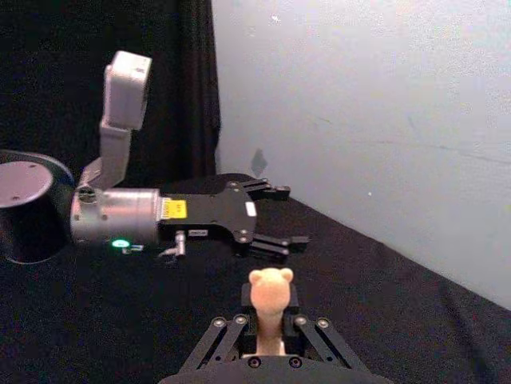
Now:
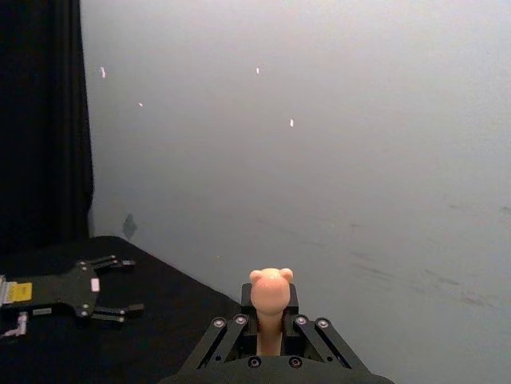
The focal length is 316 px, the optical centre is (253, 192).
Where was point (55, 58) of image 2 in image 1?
out of view
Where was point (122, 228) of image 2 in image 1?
[251, 164]
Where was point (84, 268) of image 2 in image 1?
[236, 190]
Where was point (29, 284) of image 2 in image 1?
[183, 202]
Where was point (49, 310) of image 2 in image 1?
[205, 232]
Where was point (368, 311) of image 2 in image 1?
out of view
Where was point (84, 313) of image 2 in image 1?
[243, 239]
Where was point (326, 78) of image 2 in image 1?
out of view
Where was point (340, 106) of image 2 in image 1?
out of view
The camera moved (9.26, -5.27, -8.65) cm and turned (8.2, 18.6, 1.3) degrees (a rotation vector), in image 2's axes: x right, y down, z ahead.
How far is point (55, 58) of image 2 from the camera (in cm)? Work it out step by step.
In image 1: out of view, so can't triangulate
Depth ~ 86.6 cm
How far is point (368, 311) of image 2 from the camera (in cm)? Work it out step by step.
In image 1: out of view, so can't triangulate
Depth ~ 46.9 cm
